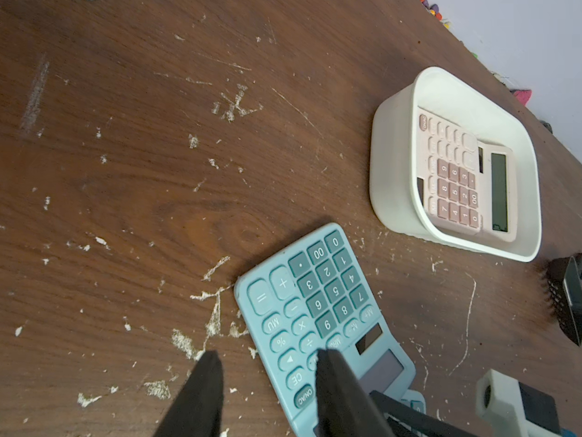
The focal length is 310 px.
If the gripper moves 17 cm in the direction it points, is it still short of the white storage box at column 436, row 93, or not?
Yes
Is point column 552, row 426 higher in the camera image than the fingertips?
No.
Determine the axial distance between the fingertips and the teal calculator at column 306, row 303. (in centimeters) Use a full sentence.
The gripper's remaining advance to be level with the teal calculator at column 306, row 303 is 12.4 cm.
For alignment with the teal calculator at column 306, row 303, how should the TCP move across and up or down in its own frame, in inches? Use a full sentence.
The sideways and vertical offset from the gripper's axis to the teal calculator at column 306, row 303 is 1.3 in to the right and 4.1 in down.
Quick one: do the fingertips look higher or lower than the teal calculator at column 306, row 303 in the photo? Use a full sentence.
The fingertips are lower in the photo.
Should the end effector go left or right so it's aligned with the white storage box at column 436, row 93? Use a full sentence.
To grasp the white storage box at column 436, row 93, the jaws have to slide right.
